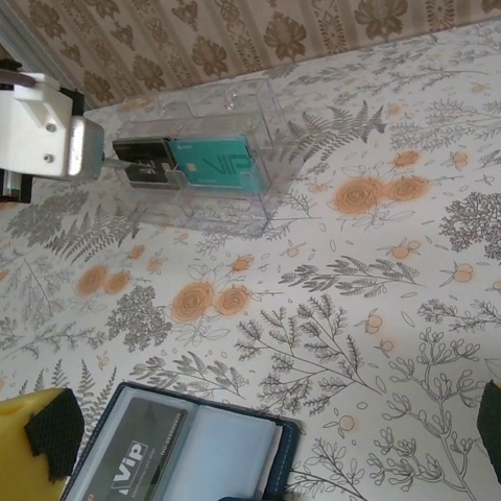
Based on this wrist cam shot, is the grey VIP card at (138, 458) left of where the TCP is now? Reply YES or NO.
YES.
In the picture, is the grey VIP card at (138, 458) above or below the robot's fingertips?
Below.
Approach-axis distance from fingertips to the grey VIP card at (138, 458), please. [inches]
4.5
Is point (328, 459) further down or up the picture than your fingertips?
Down.
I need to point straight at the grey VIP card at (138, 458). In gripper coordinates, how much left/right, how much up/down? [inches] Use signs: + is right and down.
-3.6, 6.6
